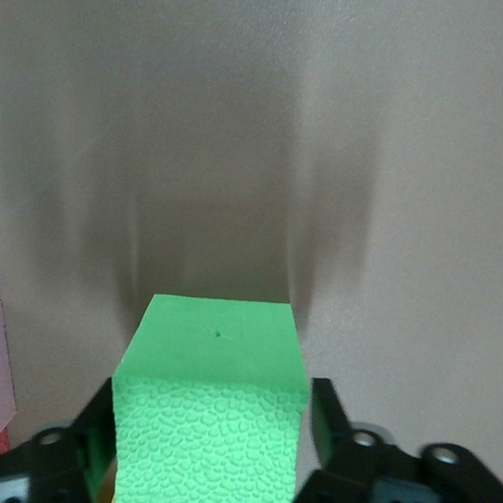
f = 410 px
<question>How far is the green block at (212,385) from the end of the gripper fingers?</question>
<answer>roughly 4.4 centimetres</answer>
